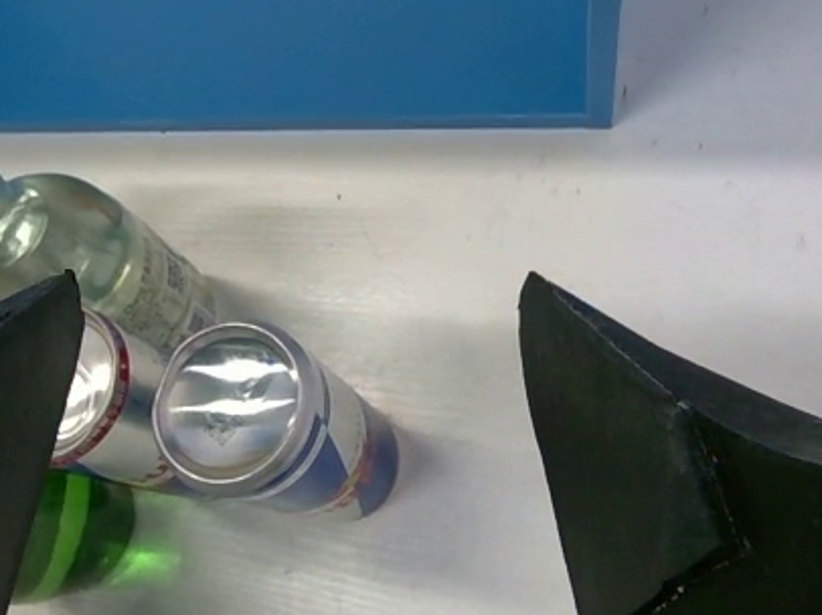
> The can @ (256, 425) - right of the hand or not?
no
> How far does the hand need to go straight ahead to be even with the can @ (256, 425)? In millimeters, please.
About 14 mm, forward only.
